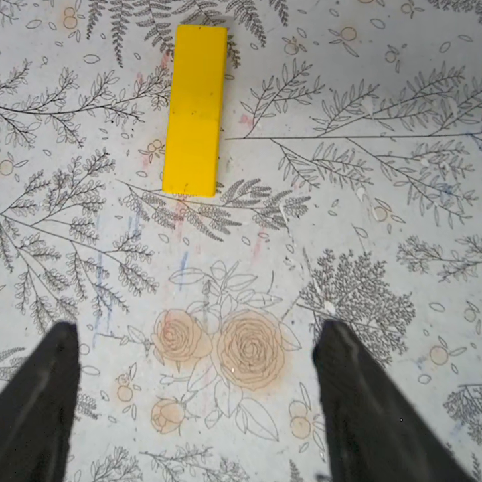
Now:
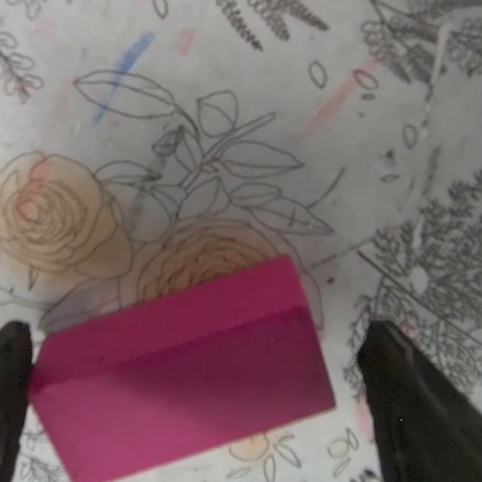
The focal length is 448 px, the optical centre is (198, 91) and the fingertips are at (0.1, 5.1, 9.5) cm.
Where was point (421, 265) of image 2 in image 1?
[327, 300]
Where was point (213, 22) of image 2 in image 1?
[204, 239]
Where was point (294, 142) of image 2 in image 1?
[249, 269]
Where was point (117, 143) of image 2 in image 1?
[189, 295]
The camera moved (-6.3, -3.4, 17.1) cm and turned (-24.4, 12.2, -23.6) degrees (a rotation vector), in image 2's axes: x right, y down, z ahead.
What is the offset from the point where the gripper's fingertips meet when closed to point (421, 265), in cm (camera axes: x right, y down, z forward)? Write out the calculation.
Match in image 1: (327, 300)
Lens distortion: small
Corrected for the turn = (327, 300) rotated by (24.4, -12.2, 23.6) degrees = (176, 109)
Disparity in x = 176 - 421 = -245 px
Pixels from centre = 176 - 198 = -22 px
Depth = (focal length * move right - pixels from centre * move ahead) / disparity = (448 * (-6.3) - (-22) * 17.1) / (-245) = (-2822.4 - (-376.2)) / (-245) = -2446.2 / (-245) = 10.0 cm
Right of the camera: about 5.0 cm
Down from the camera: about 3.6 cm
Offset = (right, down, depth) - fingertips = (5.0, 3.6, 10.0) - (0.1, 5.1, 9.5) = (4.9, -1.5, 0.5) cm
Between the fingers? maybe
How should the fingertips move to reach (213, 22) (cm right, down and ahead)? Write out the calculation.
Match in image 1: (204, 239)
Lens distortion: small, but non-square pixels can throw off triangulation
Depth: about 8.8 cm
Right of the camera = (x - centre x) * depth / focal length = (213 - 198) * 8.8 / 448 = 0.3 cm
Down from the camera = (y - centre y) * depth / focal length = (22 - 91) * 8.8 / 448 = -1.4 cm
Offset = (right, down, depth) - fingertips = (0.3, -1.4, 8.8) - (0.1, 5.1, 9.5) = (0.2, -6.5, -0.7) cm
Between the fingers? no
